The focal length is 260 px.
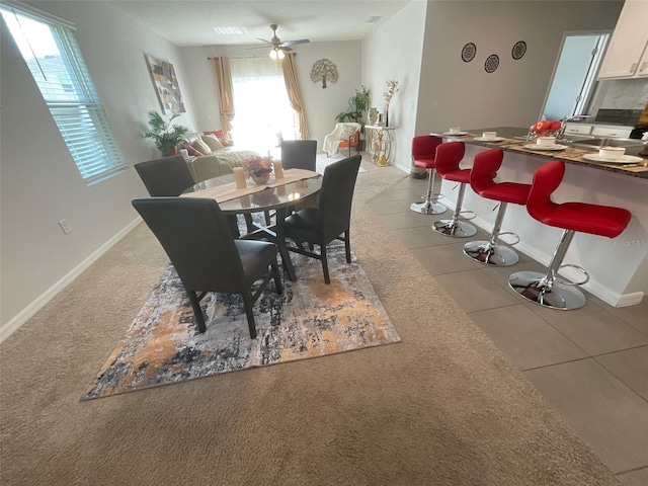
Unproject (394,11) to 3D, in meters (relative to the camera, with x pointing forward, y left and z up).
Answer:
(4.34, -1.18, 3.89)

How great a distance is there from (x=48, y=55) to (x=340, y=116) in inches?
219

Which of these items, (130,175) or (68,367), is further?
(130,175)

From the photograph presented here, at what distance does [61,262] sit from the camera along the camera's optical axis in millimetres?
2193

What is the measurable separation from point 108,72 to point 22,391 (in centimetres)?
358

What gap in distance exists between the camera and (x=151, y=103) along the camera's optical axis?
416 centimetres

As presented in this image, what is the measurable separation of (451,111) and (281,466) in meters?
4.93

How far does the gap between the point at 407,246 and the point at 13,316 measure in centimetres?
305

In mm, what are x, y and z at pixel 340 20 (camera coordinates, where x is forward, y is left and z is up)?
(4664, -302, 4015)

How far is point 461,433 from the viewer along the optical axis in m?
1.08

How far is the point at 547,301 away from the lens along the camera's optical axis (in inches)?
66.5

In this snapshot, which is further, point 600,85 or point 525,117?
point 525,117

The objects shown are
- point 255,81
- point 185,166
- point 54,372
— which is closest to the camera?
point 54,372

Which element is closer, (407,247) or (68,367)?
(68,367)

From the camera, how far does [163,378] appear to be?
4.52ft

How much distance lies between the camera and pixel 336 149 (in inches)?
245

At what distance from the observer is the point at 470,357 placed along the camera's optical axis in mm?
1383

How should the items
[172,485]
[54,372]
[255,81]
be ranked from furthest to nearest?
[255,81] > [54,372] > [172,485]

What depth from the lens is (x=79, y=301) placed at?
2002mm

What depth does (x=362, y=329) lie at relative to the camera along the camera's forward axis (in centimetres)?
159

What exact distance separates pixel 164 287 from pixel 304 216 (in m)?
1.28

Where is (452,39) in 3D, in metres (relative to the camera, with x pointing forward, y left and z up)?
(3.77, -1.87, 2.96)

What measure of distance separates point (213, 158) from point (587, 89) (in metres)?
6.50
